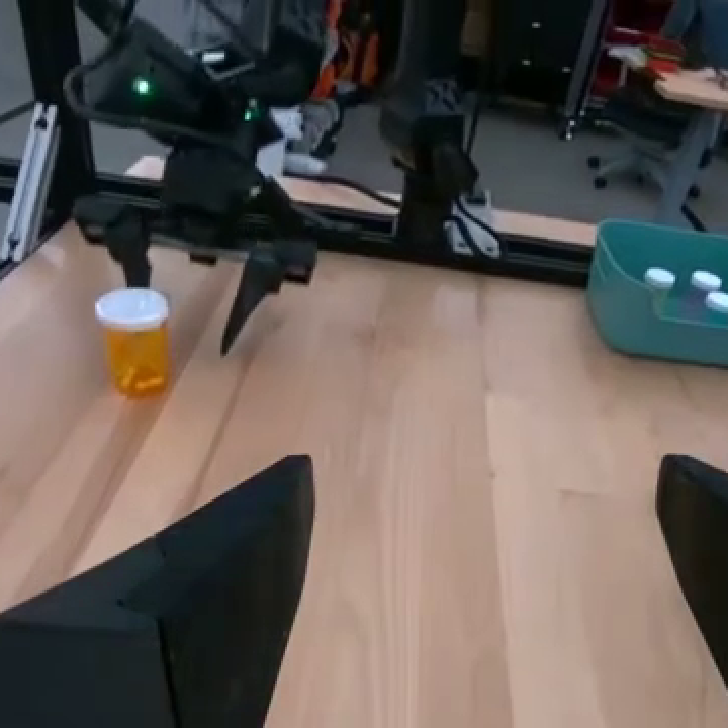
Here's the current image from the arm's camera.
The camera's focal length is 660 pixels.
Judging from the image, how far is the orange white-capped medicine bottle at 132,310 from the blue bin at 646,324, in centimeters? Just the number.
41.9
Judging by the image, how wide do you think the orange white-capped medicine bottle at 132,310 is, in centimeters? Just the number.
3.9
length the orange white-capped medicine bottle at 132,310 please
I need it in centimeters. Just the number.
7.5
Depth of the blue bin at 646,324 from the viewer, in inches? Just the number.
22.9
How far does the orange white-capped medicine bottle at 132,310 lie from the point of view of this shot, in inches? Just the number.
17.2
